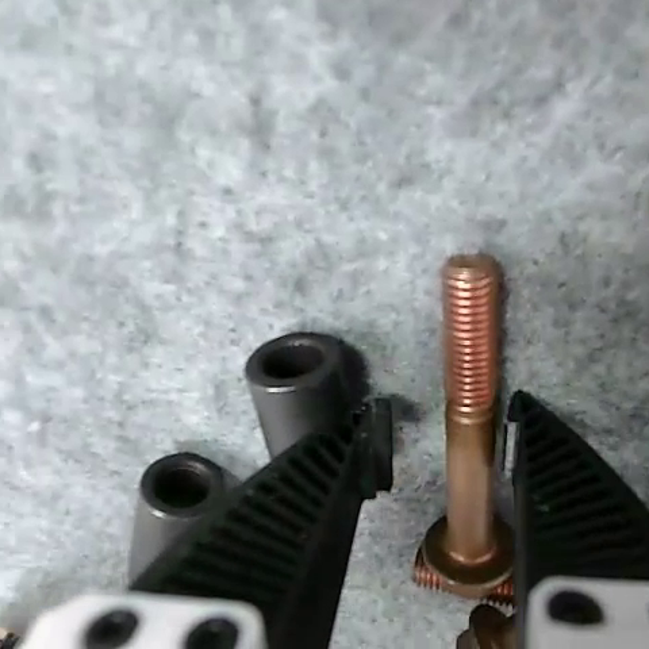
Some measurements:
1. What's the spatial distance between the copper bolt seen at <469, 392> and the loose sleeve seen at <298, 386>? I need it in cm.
Close to 3.2 cm.
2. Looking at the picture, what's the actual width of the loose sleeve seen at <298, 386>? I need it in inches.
About 0.9 in.
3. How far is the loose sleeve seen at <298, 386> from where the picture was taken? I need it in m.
0.112 m, roughly.
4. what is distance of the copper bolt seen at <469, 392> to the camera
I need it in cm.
Maybe 11.6 cm.
